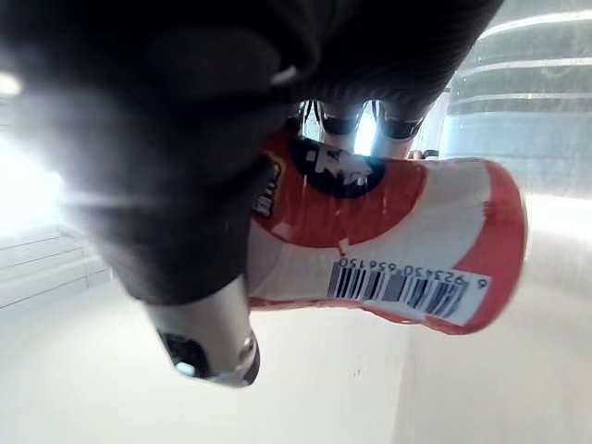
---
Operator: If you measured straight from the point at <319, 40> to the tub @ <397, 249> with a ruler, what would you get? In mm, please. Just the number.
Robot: 60
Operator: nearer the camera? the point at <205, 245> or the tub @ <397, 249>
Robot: point at <205, 245>
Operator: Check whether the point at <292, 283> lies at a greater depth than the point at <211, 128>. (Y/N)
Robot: Y
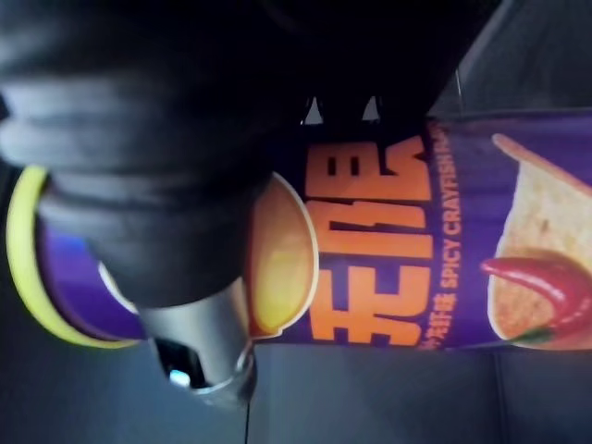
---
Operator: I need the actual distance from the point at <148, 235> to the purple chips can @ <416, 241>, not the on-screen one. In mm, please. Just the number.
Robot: 62
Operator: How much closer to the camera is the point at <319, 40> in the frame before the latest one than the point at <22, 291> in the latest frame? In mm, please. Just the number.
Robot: 23
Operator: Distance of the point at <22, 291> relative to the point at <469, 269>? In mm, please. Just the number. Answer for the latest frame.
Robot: 122
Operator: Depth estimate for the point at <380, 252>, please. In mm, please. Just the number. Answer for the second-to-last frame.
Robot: 88
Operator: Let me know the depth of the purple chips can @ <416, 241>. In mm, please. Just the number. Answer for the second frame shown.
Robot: 72
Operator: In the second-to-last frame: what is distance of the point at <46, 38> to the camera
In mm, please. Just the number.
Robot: 37
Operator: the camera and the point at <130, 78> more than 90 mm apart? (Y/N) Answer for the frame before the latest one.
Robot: N
